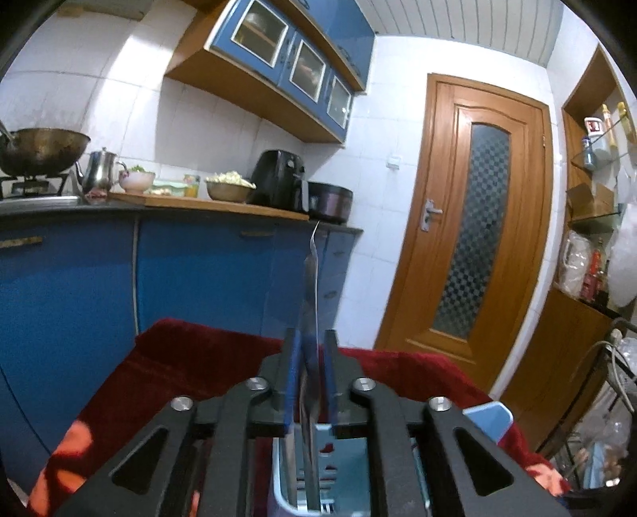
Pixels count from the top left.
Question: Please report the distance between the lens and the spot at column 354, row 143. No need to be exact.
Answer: 55 in.

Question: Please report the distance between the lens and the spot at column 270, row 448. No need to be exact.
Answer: 8 in.

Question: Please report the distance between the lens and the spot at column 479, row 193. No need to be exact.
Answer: 43 in.

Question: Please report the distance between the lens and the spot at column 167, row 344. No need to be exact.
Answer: 12 in.

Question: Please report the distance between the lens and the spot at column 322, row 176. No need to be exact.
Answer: 60 in.

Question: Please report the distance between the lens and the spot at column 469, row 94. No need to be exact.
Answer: 39 in.

